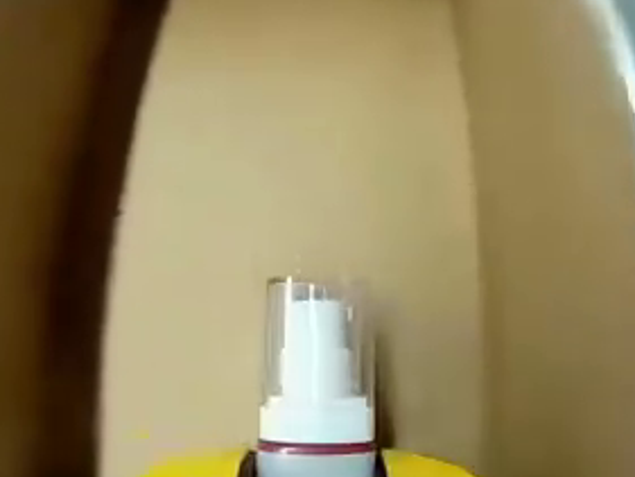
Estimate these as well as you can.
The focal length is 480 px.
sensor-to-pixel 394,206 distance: 6.3 in.
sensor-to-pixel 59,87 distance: 5.6 in.
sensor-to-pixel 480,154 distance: 6.3 in.
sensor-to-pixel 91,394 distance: 5.4 in.
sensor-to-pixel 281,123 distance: 6.6 in.
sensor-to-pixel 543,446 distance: 4.0 in.
